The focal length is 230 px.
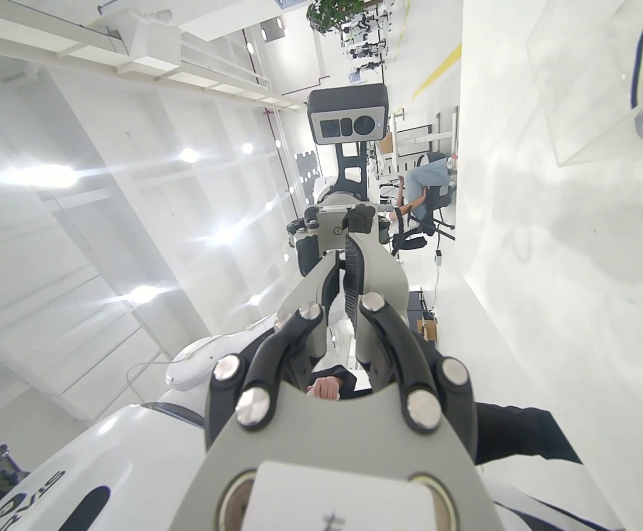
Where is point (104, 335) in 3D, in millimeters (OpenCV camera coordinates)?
(-3819, 1400, 3610)

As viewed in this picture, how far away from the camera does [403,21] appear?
4327 mm

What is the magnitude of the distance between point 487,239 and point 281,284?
6322 millimetres

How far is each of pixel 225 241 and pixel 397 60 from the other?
5463mm

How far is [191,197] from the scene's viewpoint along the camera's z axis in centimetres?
438.6

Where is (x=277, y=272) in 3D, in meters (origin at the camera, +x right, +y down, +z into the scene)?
(-1.760, 0.661, 6.180)

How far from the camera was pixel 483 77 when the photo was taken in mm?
292

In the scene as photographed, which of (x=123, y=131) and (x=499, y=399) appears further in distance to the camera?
(x=123, y=131)

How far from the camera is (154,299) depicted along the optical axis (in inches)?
161.16

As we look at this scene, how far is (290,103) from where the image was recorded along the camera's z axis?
19.655ft

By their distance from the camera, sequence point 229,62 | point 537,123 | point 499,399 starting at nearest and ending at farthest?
point 537,123
point 499,399
point 229,62

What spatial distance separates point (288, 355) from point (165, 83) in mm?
6040

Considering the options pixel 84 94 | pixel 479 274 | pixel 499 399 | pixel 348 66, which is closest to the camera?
pixel 479 274

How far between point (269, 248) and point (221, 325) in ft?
7.09

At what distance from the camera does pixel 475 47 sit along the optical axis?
305mm

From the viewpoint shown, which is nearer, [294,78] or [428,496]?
[428,496]

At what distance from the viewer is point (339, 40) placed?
530.3 centimetres

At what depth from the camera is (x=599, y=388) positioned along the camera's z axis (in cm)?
15.7

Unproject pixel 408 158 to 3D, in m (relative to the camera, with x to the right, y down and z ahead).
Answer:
(1.069, -1.411, 3.508)

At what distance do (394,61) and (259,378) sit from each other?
6.68 meters

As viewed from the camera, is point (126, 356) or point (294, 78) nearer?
point (126, 356)

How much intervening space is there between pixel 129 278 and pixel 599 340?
17.409 ft

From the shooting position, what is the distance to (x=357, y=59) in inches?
214.20
